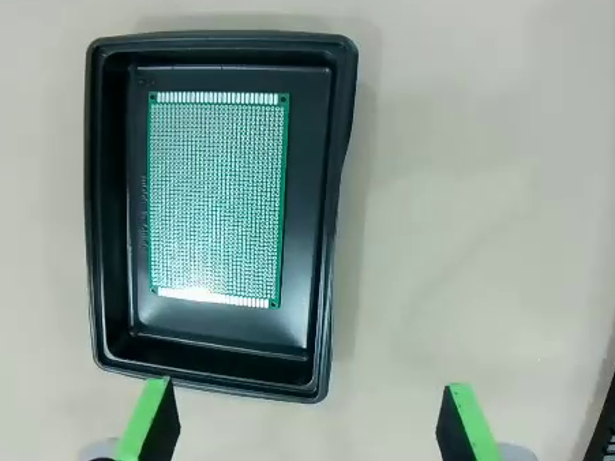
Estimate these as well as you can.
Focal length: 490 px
(1) Camera-to-central board range? Roughly is fine. Say it as you would aloud.
Solution: Twenty-six centimetres
(2) What's the end-to-end length of the central board? Roughly is fine. Say it as you would aloud.
Solution: Twelve centimetres
